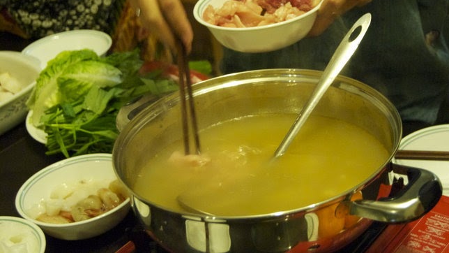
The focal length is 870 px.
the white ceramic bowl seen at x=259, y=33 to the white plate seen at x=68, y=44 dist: 70.2 cm
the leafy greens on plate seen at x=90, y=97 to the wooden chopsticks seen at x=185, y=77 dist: 25.9 cm
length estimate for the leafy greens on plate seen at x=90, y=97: 26.3 cm
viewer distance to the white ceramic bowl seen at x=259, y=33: 93.6 cm
